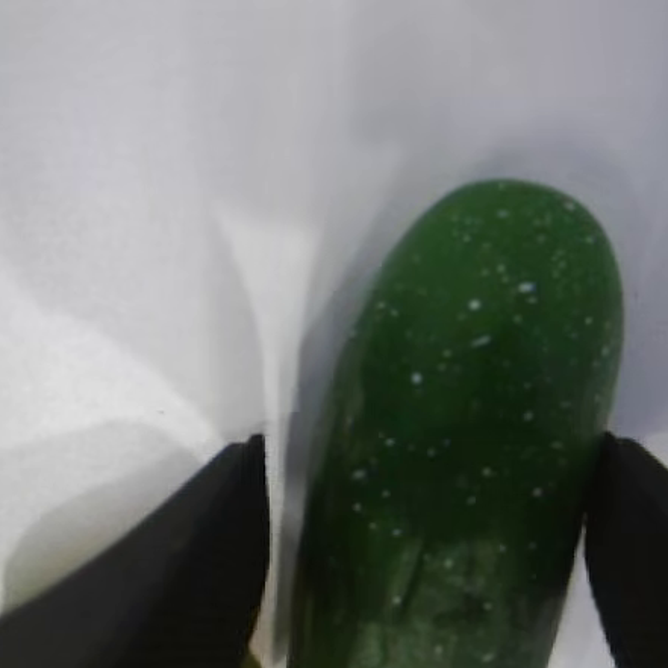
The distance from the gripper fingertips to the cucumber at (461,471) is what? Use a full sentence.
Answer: From the fingertips, the distance to the cucumber at (461,471) comes to 2.7 centimeters.
